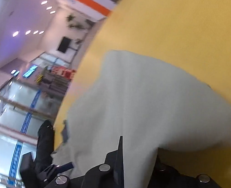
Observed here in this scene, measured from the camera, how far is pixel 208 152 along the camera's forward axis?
11.0 centimetres

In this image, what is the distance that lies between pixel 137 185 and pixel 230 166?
0.313 ft

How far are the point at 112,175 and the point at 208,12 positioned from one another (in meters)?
0.275

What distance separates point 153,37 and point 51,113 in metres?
3.880

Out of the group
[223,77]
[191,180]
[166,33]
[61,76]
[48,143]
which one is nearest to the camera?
[191,180]

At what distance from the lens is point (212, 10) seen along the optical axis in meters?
0.171

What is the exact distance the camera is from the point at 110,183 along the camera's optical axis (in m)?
0.069

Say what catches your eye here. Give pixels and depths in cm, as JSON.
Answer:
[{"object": "black garment", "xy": [46, 143], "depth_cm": 76.1}]

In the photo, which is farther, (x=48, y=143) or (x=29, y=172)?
(x=48, y=143)

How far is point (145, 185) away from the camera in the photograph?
0.067 meters

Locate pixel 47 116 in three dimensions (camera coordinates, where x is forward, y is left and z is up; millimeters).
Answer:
(3301, 1777, -532)

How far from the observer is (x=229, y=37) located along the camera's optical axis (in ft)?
0.436

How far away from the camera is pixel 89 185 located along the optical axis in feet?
0.201

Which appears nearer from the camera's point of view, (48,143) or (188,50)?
(188,50)

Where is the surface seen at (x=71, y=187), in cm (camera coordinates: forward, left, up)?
(6.4, 2.7, -5.1)

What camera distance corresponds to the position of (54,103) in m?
4.161

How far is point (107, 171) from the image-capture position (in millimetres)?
75

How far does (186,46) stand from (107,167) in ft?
0.691
